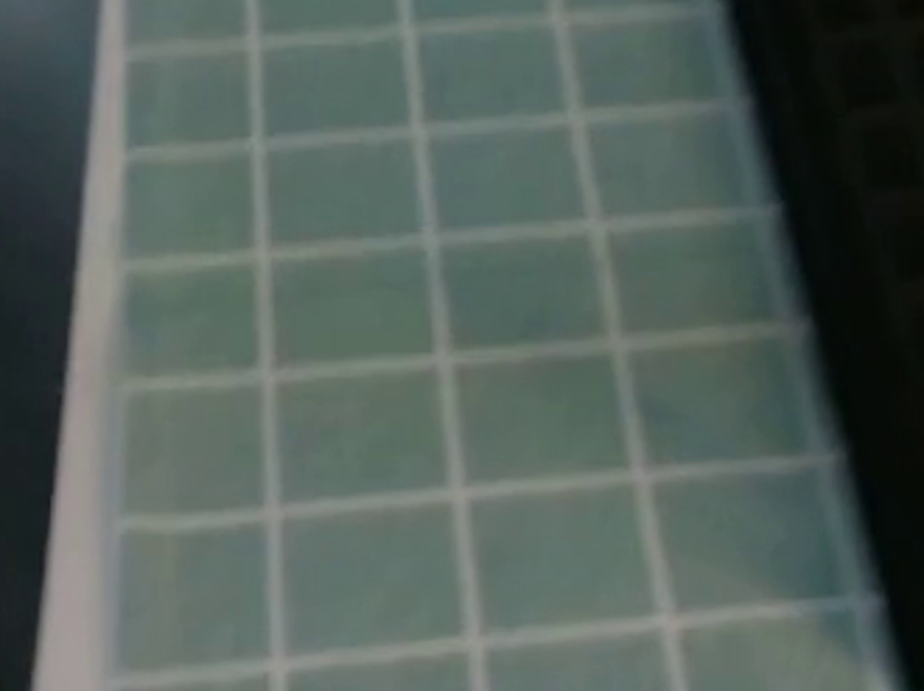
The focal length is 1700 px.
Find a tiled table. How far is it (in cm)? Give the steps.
Pixel: (401, 303)
Endpoints: (116, 388), (819, 388)
Span in pixels = 819 − 116 = 703 px
Real span ≈ 20.4 cm
Depth = focal length × real span ÷ span in pixels = 1700 × 20.4 ÷ 703 = 49.3 cm
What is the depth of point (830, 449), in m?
0.484
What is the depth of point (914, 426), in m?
0.451
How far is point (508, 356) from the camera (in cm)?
50.2
